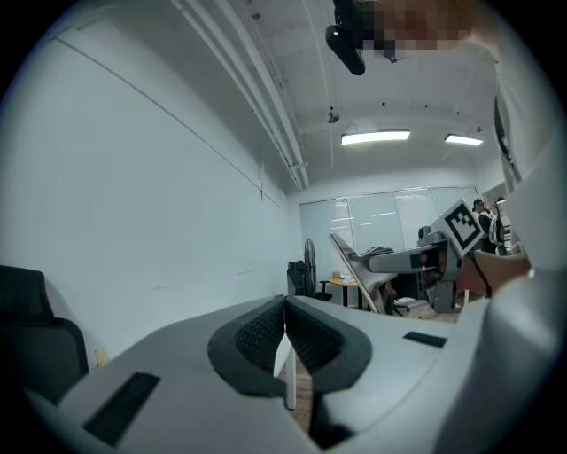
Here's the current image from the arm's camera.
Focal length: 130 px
How much more depth does the spot at <328, 147> have than the spot at <173, 207> in metres? Tell me briefly. About 2.29 m.
In three-dimensional space, how far apart are the spot at <333, 188> and the spot at <254, 225> in metres? Tell me briefly. It's about 2.23 m.
For this image, determine the depth of the spot at <254, 225>. Report lengths in metres. Tell me briefly. It's roughly 1.66 m from the lens.
